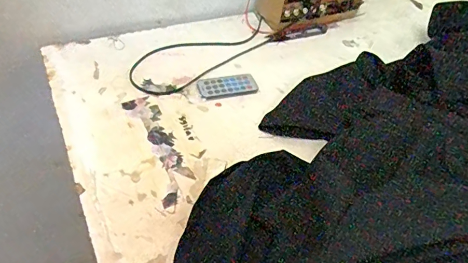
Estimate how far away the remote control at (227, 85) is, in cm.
59.8
